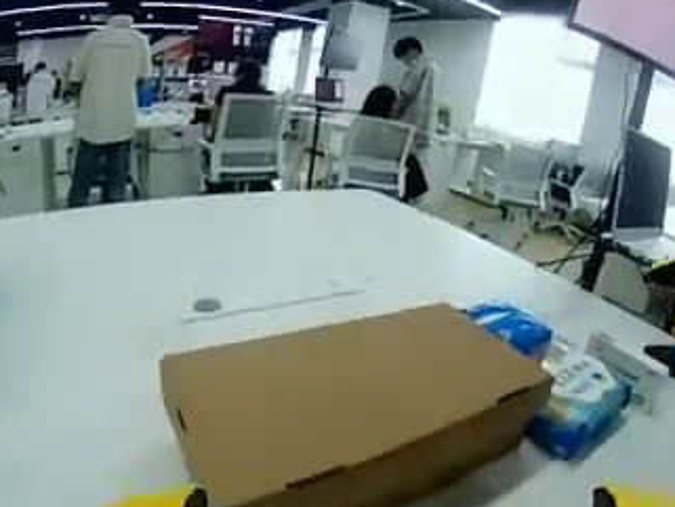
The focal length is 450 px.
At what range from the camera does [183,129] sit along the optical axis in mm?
2935

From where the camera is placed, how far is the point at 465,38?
17.692ft

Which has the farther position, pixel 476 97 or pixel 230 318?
pixel 476 97

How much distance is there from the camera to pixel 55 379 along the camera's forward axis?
0.399 meters

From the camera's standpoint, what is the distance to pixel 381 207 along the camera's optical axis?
120.6cm

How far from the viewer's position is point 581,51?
13.309 ft

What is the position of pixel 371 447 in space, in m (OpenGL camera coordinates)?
(0.019, -0.120, -0.257)

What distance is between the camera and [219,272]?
697mm

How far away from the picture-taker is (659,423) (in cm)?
41.2

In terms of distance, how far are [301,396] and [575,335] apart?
51.0cm

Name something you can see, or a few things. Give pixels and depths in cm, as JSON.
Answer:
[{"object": "closed brown cardboard shoe box", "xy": [335, 423], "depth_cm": 27.5}]

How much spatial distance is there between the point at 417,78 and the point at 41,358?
337.8 centimetres

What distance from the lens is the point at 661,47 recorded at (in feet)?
2.203

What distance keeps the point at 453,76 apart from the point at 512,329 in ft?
18.982

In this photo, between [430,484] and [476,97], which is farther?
[476,97]

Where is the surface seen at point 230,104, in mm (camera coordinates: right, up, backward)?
(-659, 904, -2530)

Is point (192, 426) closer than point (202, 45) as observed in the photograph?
Yes

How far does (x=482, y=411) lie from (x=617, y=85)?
4.796 meters
